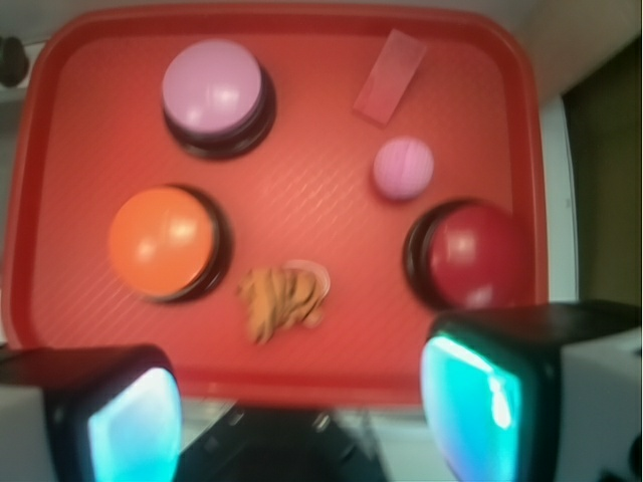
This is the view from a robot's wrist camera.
What's the as-the-crow-flies distance from the point at 494,118 to the point at 377,273, in cm? No need to be exact. Answer: 16 centimeters
what depth is the point at 377,273 at
I need it in cm. No need to be exact. Answer: 25 centimeters
So how far away from us is the point at 111,80 in this picture, in cm? No need to be exact. Answer: 26 centimeters
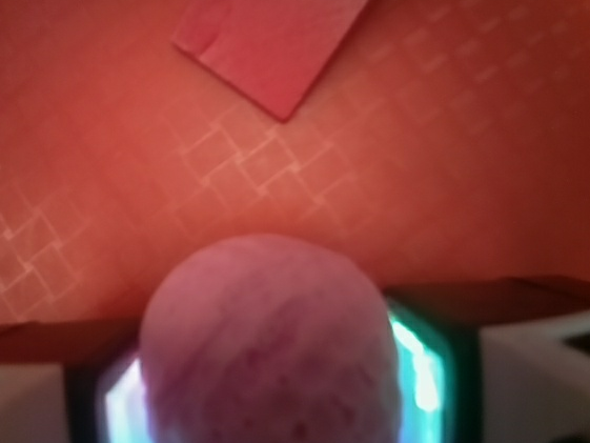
What's the as-the-crow-flies distance from the point at 40,188 to the point at 134,281, in cm? No need to be exact. Answer: 3 centimeters
what depth is the point at 93,302 at
I need it in cm. No need to be exact. Answer: 7 centimeters
So how far away from us is the point at 534,112 in this picture, in cm? No need to be exact. Answer: 8 centimeters
